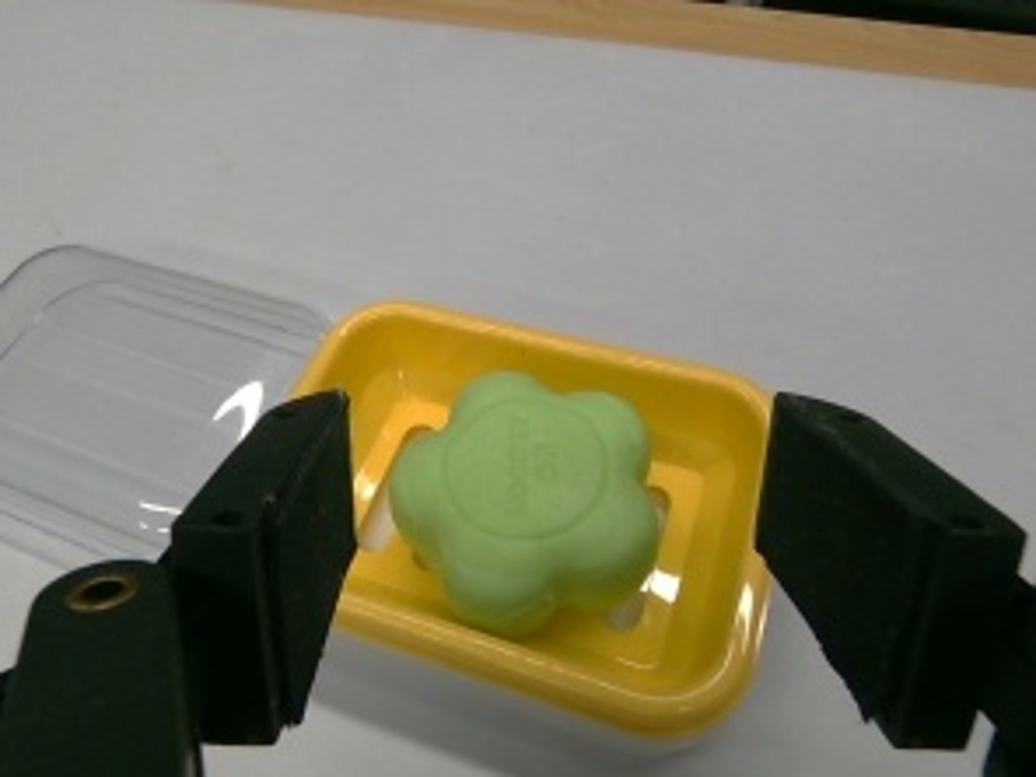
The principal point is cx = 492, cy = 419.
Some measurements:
With the camera at the origin and axes x right, y down, z forward, what are the coordinates of the green flower-shaped soap in inches?
Answer:
(0.3, 0.8, 6.7)
